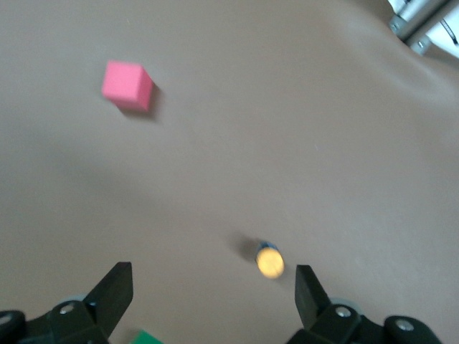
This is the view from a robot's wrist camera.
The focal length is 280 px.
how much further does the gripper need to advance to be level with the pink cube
It's 309mm.
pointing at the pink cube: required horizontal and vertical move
Move 161mm left and 186mm up.
